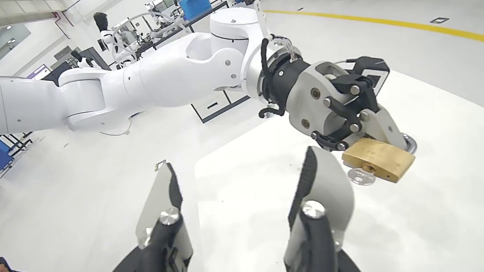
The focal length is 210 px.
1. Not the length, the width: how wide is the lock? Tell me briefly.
roughly 28 mm
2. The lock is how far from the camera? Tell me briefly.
167 mm or so.
